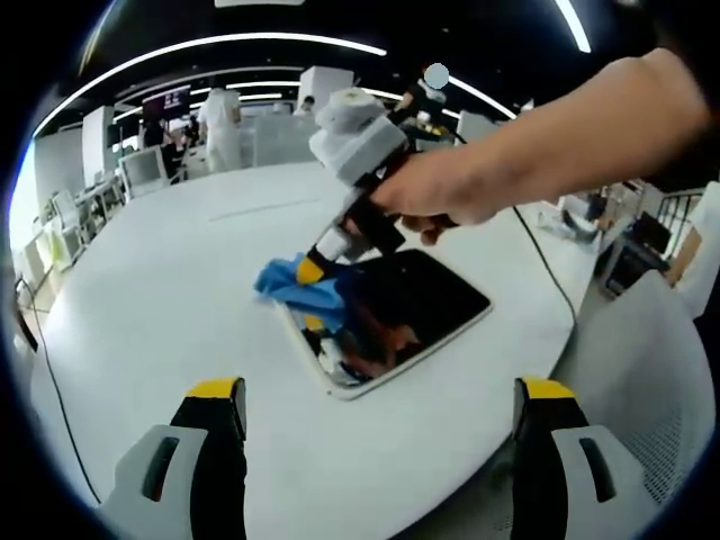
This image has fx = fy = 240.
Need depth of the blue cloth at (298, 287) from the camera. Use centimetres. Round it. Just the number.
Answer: 25
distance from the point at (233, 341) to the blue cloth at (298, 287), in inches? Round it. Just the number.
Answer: 4
